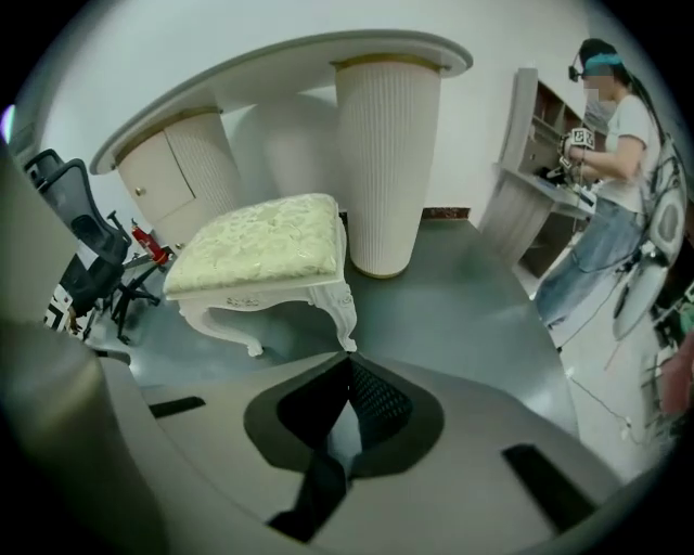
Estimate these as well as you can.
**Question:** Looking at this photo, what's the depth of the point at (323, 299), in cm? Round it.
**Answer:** 27 cm.

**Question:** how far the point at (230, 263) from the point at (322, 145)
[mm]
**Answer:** 680 mm.

